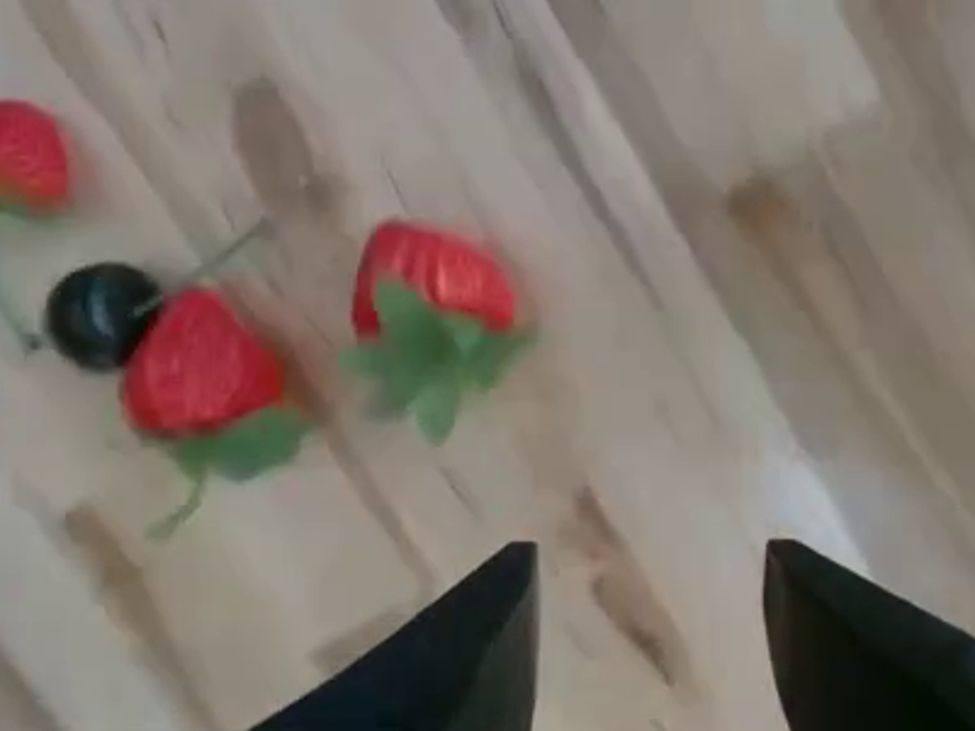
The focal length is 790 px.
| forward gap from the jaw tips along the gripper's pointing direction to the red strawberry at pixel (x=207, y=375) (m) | 0.059 |
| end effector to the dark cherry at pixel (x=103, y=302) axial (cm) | 7.0 |
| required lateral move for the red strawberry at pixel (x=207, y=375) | left |
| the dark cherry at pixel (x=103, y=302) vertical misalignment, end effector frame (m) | up 0.025 |
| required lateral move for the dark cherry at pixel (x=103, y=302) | left |
